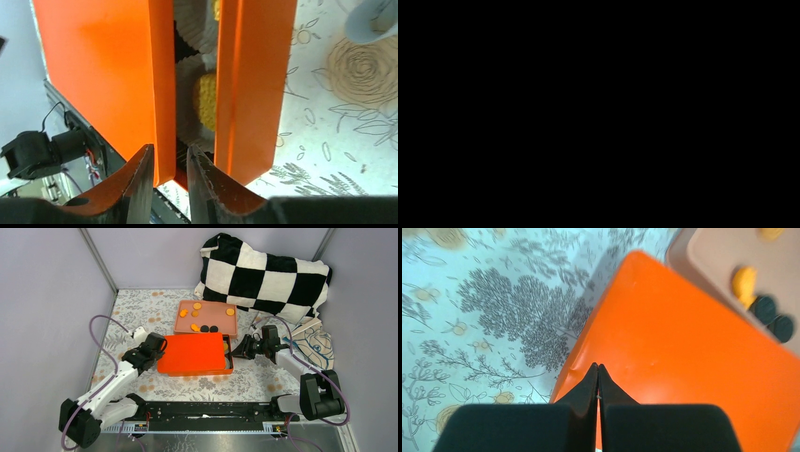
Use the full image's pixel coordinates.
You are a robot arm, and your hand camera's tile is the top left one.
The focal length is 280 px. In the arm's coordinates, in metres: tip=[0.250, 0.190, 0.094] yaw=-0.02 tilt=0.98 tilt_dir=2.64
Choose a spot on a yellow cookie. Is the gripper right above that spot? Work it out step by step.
Yellow cookie: at (206, 98)
Going straight down, the gripper lands at: (213, 128)
Error right in the image ~ -0.045 m
Error up in the image ~ -0.006 m (as if seen from straight overhead; perspective puts the point's pixel above the landing spot)
Image right, in the arm's axes = (cos(yaw), sin(yaw)) = (cos(-0.02), sin(-0.02)) = (1.000, -0.020)
Image up, in the arm's axes = (-sin(yaw), cos(yaw)) = (0.020, 1.000)
Move = error right * image right + error up * image up = -0.045 * (1.000, -0.020) + (-0.006) * (0.020, 1.000) = (-0.045, -0.005) m
New position = tip + move = (0.250, 0.190) + (-0.045, -0.005) = (0.205, 0.185) m
Distance to move = sqrt((-0.045)**2 + (-0.005)**2) = 0.045 m
Lined up (within 0.02 m)? 0.045 >= 0.02, so no
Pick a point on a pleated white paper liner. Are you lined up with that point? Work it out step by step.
Pleated white paper liner: at (193, 14)
Going straight down, the gripper lands at: (213, 128)
Error right in the image ~ -0.062 m
Error up in the image ~ 0.056 m
Image right, in the arm's axes = (cos(yaw), sin(yaw)) = (cos(-0.02), sin(-0.02)) = (1.000, -0.020)
Image up, in the arm's axes = (-sin(yaw), cos(yaw)) = (0.020, 1.000)
Move = error right * image right + error up * image up = -0.062 * (1.000, -0.020) + 0.056 * (0.020, 1.000) = (-0.061, 0.057) m
New position = tip + move = (0.250, 0.190) + (-0.061, 0.057) = (0.189, 0.247) m
Distance to move = sqrt((-0.061)**2 + 0.057**2) = 0.083 m
Lined up (within 0.02 m)? 0.083 >= 0.02, so no
